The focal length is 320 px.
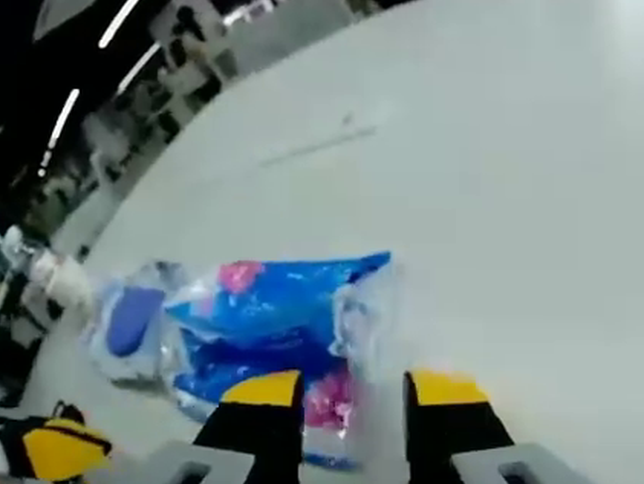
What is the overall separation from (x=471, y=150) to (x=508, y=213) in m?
0.061

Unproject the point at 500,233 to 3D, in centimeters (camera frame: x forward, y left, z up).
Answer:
(14.0, -8.6, 0.3)

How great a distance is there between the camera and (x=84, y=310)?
0.323 metres

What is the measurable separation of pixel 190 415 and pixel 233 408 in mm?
128

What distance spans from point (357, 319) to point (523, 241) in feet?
0.282

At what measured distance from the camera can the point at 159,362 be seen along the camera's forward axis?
19.6cm

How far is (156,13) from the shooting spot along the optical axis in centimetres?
303.8

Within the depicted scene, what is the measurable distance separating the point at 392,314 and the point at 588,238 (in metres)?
0.100

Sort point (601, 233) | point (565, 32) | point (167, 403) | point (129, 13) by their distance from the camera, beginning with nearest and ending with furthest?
point (601, 233) < point (167, 403) < point (565, 32) < point (129, 13)

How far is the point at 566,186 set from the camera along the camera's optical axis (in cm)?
13.1

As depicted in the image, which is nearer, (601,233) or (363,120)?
(601,233)

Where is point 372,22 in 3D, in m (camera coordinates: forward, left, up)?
(0.607, -0.106, 0.497)

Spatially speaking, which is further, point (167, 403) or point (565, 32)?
point (565, 32)

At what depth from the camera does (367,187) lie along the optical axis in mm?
218

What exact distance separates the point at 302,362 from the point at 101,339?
279mm

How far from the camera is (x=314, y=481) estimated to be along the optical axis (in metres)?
0.112

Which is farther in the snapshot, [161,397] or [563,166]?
[161,397]

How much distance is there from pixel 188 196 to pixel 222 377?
0.314 meters

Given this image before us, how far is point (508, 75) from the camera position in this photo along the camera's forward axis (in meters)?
0.215

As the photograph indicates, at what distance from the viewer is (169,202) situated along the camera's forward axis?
463mm

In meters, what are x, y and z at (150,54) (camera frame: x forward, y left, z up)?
(3.379, 2.365, 2.459)

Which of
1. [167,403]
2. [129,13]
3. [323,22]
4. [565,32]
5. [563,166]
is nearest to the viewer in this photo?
[563,166]

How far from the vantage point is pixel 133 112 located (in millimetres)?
3776
